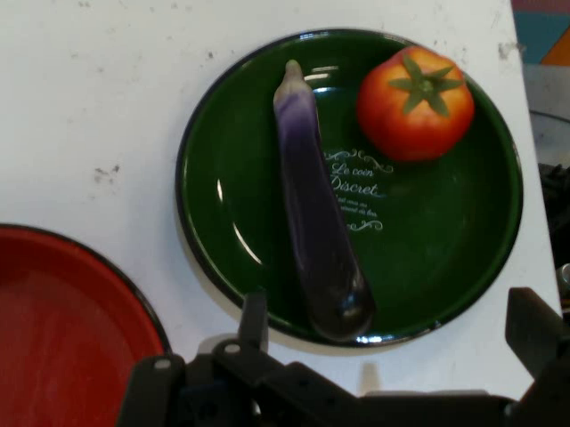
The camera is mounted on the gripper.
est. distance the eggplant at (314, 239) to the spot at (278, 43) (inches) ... 6.3
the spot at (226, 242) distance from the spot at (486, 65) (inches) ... 9.6
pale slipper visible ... No
